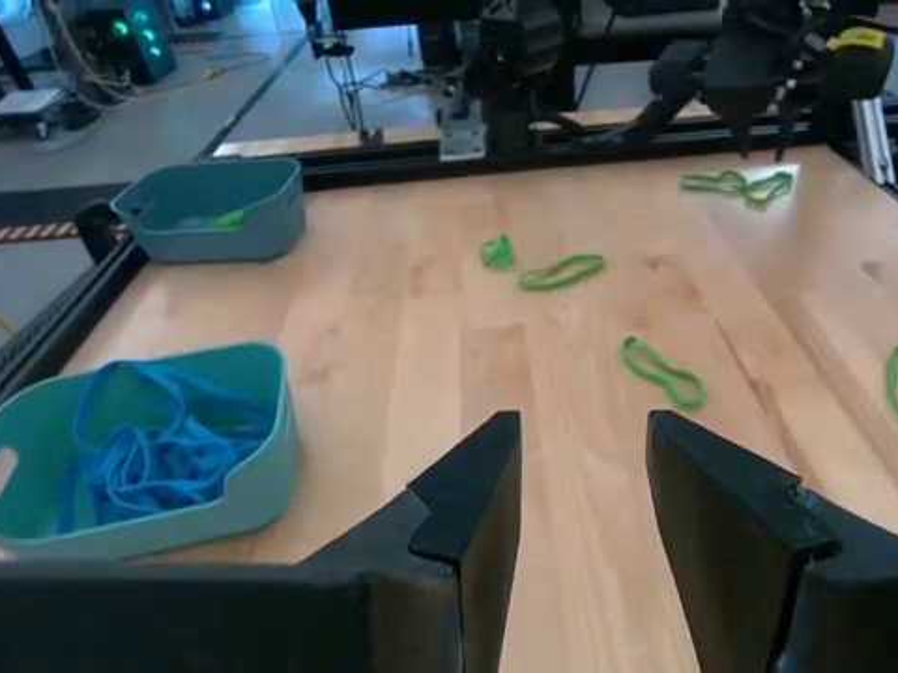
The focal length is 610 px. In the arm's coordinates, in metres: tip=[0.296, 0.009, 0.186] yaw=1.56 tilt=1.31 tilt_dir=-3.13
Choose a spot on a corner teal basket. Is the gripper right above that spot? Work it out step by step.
Corner teal basket: pixel (14, 520)
Going straight down, the gripper lands: below the picture
Offset right in the picture: about -0.290 m
Offset up in the picture: about 0.120 m
Picture right, in the arm's axes = (cos(yaw), sin(yaw)) = (cos(1.56), sin(1.56)) = (0.011, 1.000)
Picture up, in the arm's axes = (-sin(yaw), cos(yaw)) = (-1.000, 0.011)
Move = offset right * picture right + offset up * picture up = -0.290 * (0.011, 1.000) + 0.120 * (-1.000, 0.011) = (-0.123, -0.289) m
New position = tip + move = (0.296, 0.009) + (-0.123, -0.289) = (0.173, -0.280) m
Distance to move = sqrt((-0.123)^2 + (-0.289)^2) = 0.314 m
Lined up (within 0.02 m)? 0.314 >= 0.02, so no
